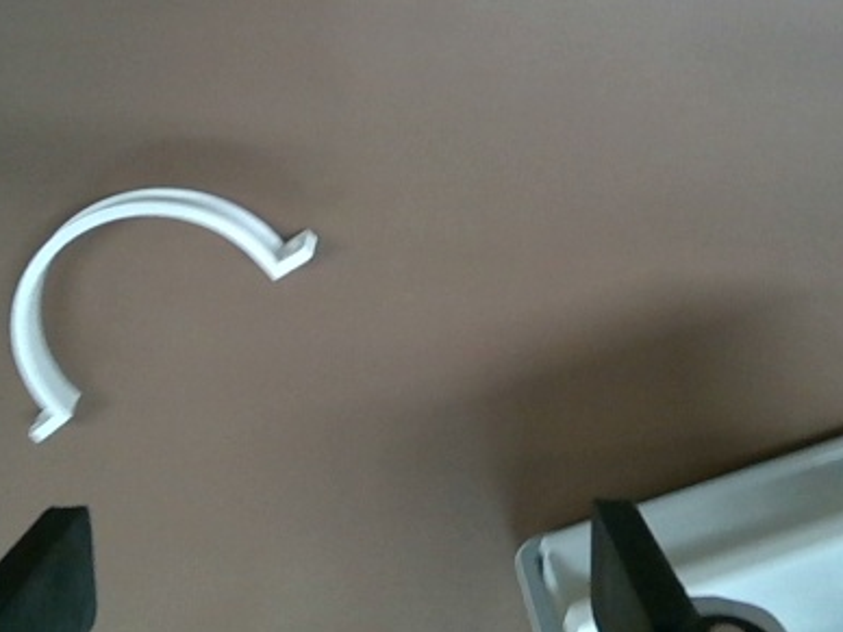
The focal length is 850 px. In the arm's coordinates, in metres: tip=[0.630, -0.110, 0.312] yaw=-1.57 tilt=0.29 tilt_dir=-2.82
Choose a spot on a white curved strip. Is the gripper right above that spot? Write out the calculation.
White curved strip: at (279, 255)
Where the gripper would land: (325, 112)
Error right in the image ≈ -0.029 m
Error up in the image ≈ -0.076 m
Image right, in the arm's axes = (cos(yaw), sin(yaw)) = (cos(-1.57), sin(-1.57)) = (0.001, -1.000)
Image up, in the arm's axes = (-sin(yaw), cos(yaw)) = (1.000, 0.001)
Move = error right * image right + error up * image up = -0.029 * (0.001, -1.000) + (-0.076) * (1.000, 0.001) = (-0.076, 0.029) m
New position = tip + move = (0.630, -0.110) + (-0.076, 0.029) = (0.554, -0.081) m
Distance to move = sqrt((-0.076)^2 + 0.029^2) = 0.081 m
Lined up (within 0.02 m)? 0.081 >= 0.02, so no
